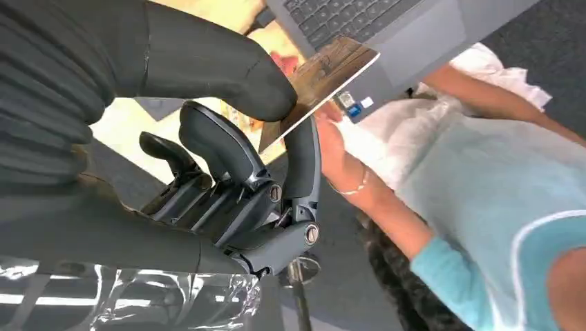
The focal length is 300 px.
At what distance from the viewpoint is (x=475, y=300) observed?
462 millimetres

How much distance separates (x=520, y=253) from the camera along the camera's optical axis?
428mm

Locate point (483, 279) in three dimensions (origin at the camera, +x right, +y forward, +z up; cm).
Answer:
(29.7, 46.4, -17.6)

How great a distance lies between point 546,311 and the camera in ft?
1.310

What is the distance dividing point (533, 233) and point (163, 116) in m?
0.551

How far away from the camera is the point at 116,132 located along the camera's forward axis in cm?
42.4

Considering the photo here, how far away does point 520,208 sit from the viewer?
0.440 metres

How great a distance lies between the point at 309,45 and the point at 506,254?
41.6 cm

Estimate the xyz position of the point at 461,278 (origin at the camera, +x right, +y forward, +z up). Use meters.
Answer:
(0.270, 0.476, -0.178)

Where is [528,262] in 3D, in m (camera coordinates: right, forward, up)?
(0.334, 0.421, -0.135)

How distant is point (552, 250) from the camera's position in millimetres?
407

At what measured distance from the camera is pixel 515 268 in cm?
42.8

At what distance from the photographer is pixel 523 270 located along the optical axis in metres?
0.422

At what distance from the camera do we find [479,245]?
473 mm
